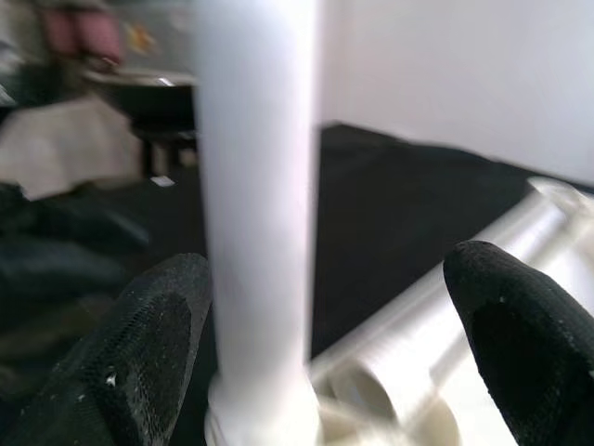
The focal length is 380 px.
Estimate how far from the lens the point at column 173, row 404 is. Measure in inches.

2.8 inches

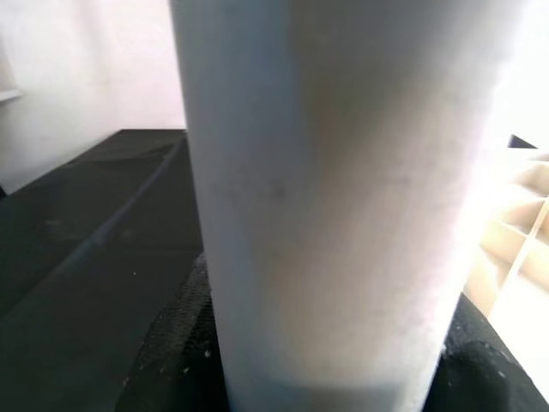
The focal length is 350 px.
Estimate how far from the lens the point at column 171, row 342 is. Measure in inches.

2.4 inches

